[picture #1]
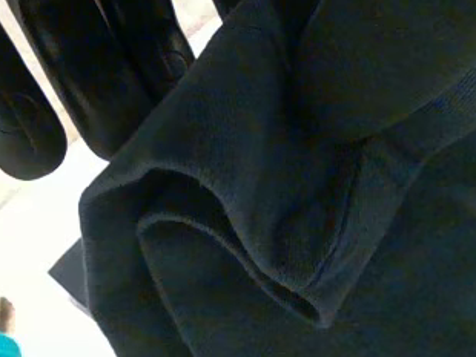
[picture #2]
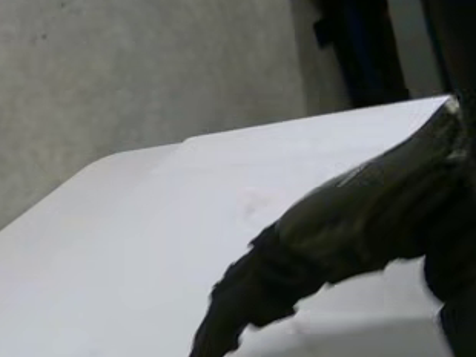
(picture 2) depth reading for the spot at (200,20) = 1280 millimeters
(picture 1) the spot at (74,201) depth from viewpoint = 523 millimeters
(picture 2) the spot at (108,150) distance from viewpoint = 993 millimeters
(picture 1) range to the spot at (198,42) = 703 millimeters
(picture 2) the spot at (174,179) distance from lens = 736 millimeters
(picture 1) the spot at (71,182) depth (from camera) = 574 millimeters
